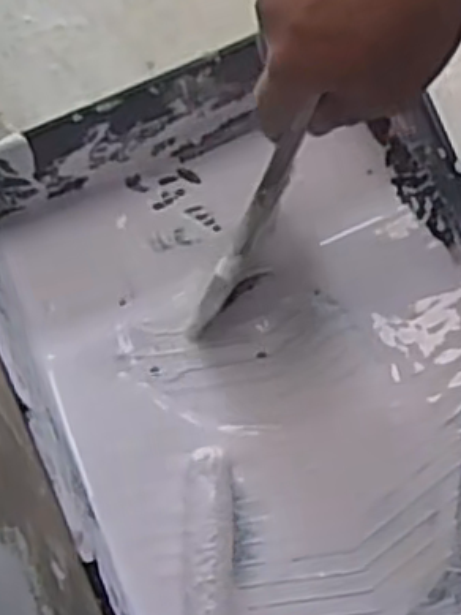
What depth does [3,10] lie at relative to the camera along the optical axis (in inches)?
50.02

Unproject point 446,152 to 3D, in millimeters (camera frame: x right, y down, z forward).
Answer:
(122, -87, 568)

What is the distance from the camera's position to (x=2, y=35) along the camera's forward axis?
1.25 metres

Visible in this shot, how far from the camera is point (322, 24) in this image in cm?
41.9

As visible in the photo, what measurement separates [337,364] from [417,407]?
5.4 centimetres

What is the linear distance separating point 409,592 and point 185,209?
0.28 meters

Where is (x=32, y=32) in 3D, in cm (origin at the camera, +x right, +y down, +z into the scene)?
(-24.0, -33.0, 125.9)

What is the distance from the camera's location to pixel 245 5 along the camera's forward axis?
4.136ft

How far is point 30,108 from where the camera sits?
1.23 m

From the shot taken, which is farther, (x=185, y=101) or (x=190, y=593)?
(x=185, y=101)

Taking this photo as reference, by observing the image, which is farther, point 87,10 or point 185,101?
point 87,10

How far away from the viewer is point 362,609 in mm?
546

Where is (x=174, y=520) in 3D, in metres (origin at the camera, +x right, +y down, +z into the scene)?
(-0.033, 0.124, 0.567)

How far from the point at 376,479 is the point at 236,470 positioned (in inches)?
3.25

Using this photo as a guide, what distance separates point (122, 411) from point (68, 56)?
0.76m

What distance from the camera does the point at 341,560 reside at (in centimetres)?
55.5

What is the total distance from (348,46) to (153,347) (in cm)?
24.3

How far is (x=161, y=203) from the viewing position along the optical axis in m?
0.66

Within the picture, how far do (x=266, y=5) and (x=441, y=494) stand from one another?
0.925 feet

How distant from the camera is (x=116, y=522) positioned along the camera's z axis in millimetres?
565

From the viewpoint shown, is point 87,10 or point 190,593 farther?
point 87,10

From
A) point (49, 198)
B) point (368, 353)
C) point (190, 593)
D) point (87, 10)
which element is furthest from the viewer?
point (87, 10)

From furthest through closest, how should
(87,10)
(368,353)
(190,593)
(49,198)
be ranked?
(87,10) > (49,198) > (368,353) > (190,593)
